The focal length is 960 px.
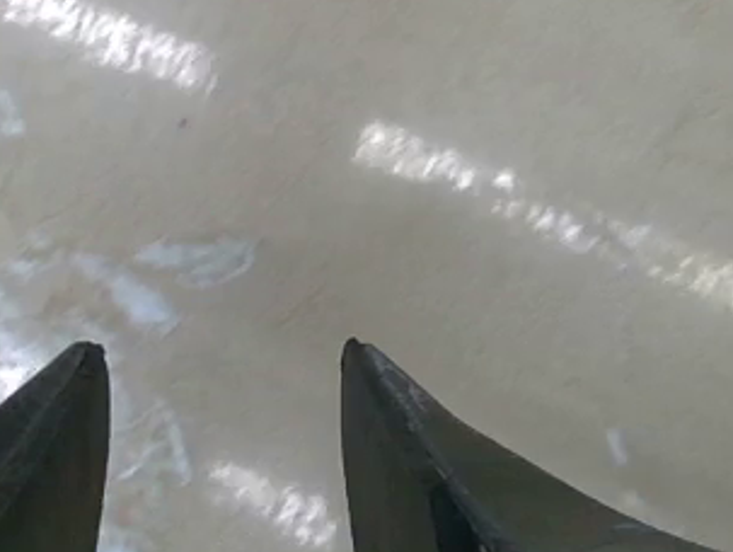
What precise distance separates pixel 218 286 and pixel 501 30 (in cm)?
9.9

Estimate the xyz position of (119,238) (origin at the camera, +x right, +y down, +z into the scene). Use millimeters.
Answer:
(-68, -10, 255)

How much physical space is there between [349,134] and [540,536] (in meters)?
0.18

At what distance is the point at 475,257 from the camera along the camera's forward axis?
25.3cm

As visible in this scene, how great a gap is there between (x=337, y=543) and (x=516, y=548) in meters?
0.19

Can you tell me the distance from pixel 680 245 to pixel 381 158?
7.8cm

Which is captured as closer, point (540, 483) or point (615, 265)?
point (540, 483)

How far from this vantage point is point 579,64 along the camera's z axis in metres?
0.25

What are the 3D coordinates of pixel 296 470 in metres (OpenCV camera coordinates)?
(-0.019, 0.052, 0.257)

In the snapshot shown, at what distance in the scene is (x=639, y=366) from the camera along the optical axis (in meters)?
0.25

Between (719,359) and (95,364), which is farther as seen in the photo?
(719,359)

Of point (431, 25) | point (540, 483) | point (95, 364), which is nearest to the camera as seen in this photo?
point (540, 483)

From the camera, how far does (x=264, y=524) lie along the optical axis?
0.26m

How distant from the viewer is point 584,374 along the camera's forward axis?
254 mm

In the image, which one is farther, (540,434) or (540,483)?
(540,434)

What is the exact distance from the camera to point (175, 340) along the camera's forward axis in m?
0.26

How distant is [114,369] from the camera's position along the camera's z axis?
25.7 centimetres

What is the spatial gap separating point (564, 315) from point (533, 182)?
35 millimetres

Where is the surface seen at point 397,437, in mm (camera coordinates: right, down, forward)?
(3, 17, 104)

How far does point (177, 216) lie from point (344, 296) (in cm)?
5.0

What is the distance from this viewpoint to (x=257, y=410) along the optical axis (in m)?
0.26

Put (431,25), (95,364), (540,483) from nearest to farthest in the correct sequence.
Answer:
(540,483), (95,364), (431,25)

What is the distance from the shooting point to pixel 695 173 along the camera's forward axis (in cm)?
25.0
